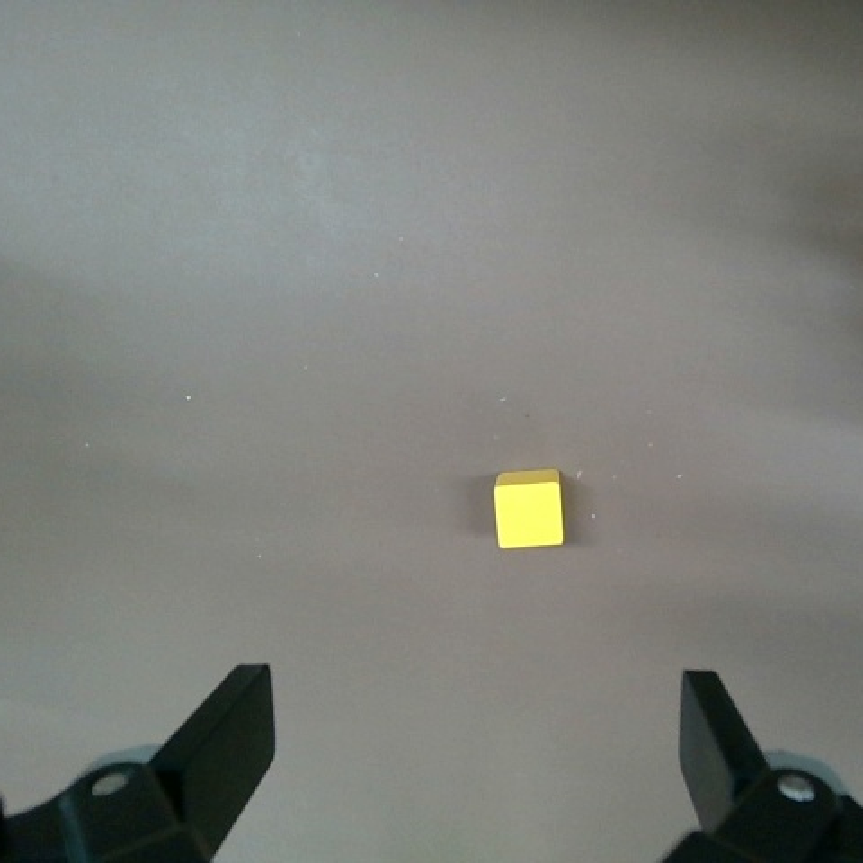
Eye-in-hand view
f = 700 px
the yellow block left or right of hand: right
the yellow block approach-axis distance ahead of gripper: 360 mm
